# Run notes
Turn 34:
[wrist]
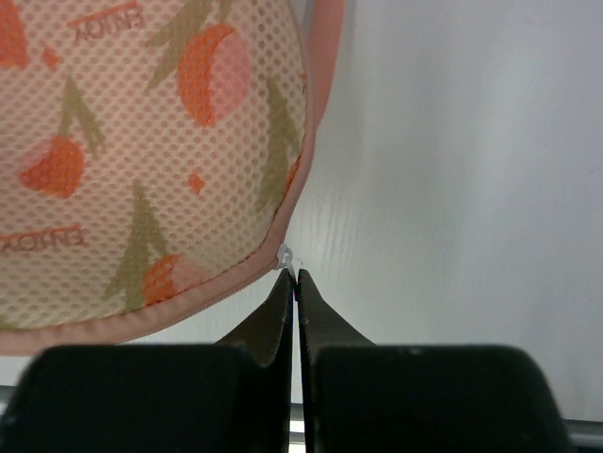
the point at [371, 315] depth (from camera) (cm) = 26.5
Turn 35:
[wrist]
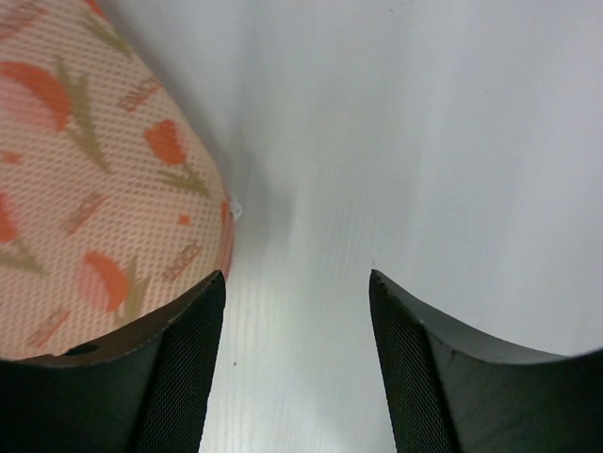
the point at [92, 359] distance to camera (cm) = 6.6
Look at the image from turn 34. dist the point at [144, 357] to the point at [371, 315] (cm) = 24.6
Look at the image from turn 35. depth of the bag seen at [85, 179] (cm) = 15.8
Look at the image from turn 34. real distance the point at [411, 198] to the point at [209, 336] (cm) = 17.1
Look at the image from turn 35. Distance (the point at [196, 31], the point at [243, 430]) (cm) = 24.7
